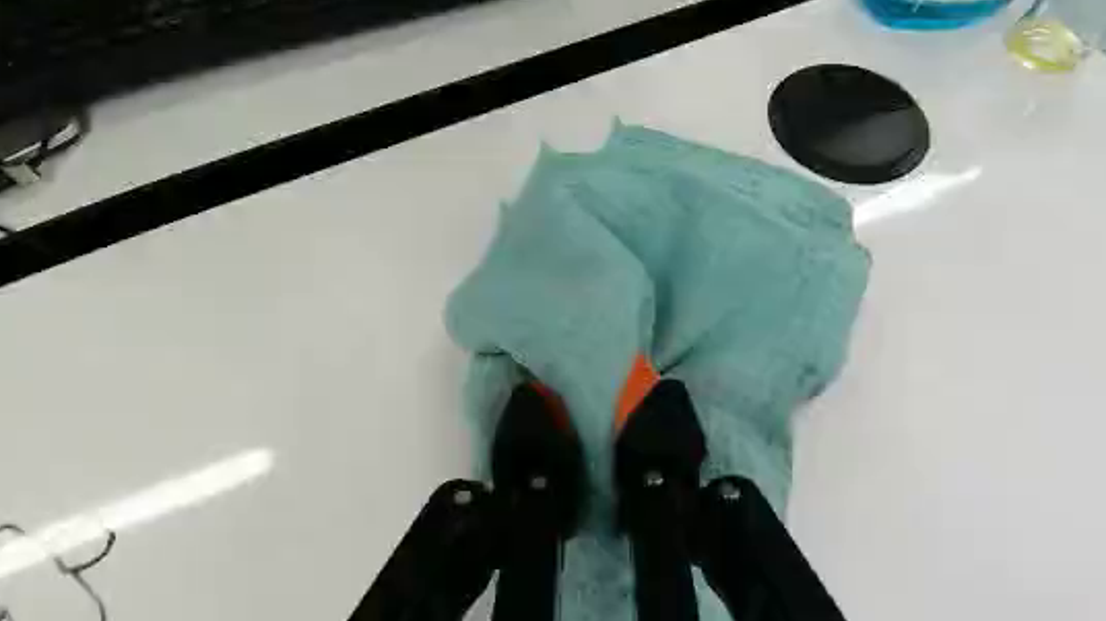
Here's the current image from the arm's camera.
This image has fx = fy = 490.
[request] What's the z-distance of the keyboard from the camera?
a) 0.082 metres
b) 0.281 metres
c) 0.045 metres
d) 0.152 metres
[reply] b) 0.281 metres
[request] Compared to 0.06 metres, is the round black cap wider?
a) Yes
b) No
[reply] a) Yes
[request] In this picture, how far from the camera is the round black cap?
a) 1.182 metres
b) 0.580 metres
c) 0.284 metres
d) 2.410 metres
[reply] c) 0.284 metres
